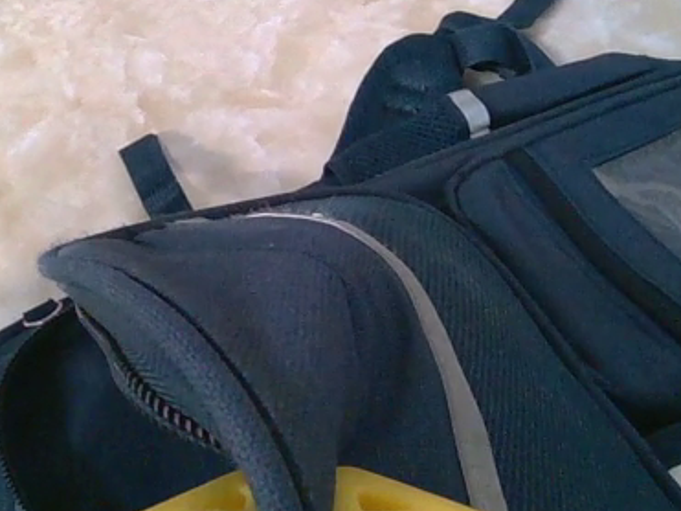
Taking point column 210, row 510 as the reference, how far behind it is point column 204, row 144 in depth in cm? Point column 204, row 144 is farther by 35.4 cm.
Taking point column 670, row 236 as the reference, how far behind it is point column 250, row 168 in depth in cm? Point column 250, row 168 is farther by 14.6 cm.
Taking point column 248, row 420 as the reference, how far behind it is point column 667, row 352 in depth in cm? Point column 667, row 352 is farther by 17.5 cm.
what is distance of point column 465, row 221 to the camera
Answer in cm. Around 27.2 cm.
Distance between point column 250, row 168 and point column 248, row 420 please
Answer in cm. 35.0 cm
